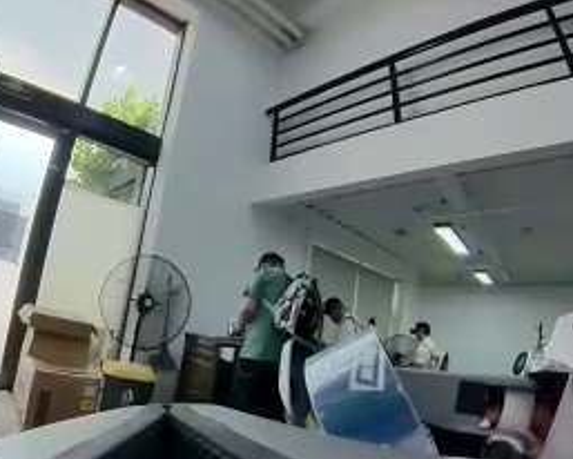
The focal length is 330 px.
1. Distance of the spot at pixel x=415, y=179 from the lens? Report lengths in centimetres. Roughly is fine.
292 cm
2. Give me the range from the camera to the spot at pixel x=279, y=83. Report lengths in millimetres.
4287 mm
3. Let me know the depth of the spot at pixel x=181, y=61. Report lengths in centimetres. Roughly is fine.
347 cm
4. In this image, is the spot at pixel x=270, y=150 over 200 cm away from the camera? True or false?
true
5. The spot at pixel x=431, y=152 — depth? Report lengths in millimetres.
2762 mm
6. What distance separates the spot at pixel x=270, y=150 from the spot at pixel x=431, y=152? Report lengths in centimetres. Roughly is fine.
190 cm
